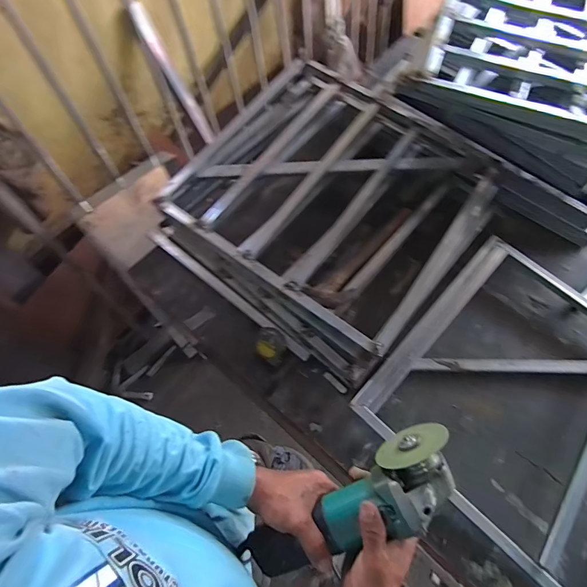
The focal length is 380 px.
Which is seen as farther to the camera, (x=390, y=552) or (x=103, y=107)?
(x=103, y=107)

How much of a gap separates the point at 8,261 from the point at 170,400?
2.197 feet

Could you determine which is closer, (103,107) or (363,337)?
(363,337)

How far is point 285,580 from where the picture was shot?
3.762 ft

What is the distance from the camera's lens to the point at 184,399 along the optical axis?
1.38 meters

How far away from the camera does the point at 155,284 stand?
0.82 metres

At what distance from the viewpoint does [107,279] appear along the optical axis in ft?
4.22

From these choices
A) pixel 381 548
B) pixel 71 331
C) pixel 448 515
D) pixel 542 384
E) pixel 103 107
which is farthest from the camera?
pixel 71 331

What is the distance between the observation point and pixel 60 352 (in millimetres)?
1167

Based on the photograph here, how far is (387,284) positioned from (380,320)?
0.334 ft

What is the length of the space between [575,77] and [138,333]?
1461 mm

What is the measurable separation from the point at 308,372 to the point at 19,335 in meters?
0.85

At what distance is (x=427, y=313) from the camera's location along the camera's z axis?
0.76 m

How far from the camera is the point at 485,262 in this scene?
79.5 cm

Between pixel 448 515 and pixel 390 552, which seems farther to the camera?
pixel 448 515

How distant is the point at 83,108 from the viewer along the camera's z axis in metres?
1.01

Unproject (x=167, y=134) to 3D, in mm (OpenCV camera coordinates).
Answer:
(-410, -521, 1235)

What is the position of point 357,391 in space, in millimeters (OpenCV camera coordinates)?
(120, 183, 703)

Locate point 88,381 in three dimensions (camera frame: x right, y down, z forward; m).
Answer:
(-0.677, 0.291, 1.251)

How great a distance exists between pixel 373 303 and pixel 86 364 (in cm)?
96.7

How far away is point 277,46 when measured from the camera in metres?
1.20

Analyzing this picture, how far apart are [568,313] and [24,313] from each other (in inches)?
53.86

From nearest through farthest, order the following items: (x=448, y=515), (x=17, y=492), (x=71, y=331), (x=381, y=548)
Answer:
(x=17, y=492)
(x=381, y=548)
(x=448, y=515)
(x=71, y=331)
